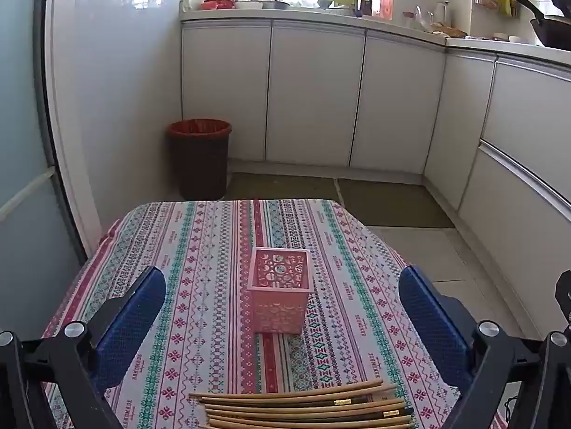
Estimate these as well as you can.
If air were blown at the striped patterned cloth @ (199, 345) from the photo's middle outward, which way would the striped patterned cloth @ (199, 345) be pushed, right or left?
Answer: left
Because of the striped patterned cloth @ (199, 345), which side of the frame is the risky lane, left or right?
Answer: left
